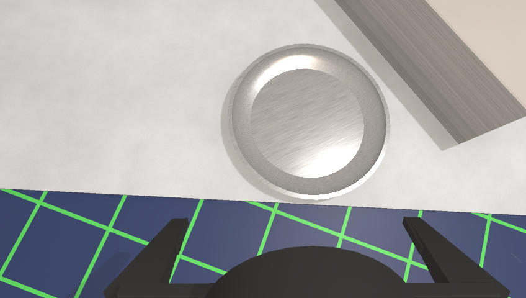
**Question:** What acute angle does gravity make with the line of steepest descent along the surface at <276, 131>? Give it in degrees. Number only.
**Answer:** 90

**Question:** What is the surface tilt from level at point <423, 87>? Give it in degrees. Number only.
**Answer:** 90

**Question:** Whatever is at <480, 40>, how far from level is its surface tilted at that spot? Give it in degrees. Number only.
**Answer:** 0

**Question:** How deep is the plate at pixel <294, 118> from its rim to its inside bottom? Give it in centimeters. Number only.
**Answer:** 1.0

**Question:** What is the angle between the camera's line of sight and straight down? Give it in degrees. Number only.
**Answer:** 15

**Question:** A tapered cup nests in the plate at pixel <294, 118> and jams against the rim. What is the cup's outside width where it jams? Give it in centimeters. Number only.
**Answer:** 12.9

